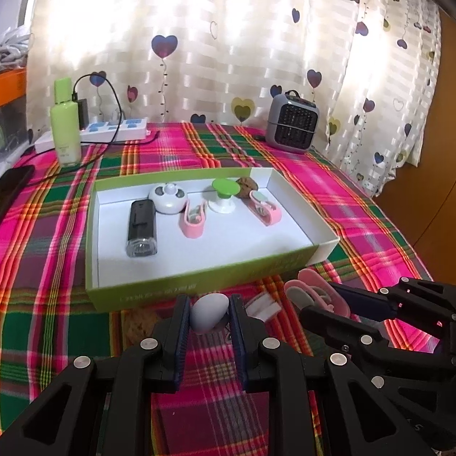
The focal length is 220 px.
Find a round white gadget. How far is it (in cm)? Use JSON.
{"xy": [169, 198], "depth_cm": 23.7}
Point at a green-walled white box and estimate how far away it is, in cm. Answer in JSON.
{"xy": [235, 250], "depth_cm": 22.3}
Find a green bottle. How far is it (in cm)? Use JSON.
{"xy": [65, 111], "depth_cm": 23.8}
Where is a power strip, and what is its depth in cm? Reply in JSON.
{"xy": [133, 128], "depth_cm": 37.7}
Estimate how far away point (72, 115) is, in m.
0.253
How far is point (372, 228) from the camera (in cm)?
30.0
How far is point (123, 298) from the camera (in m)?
0.149
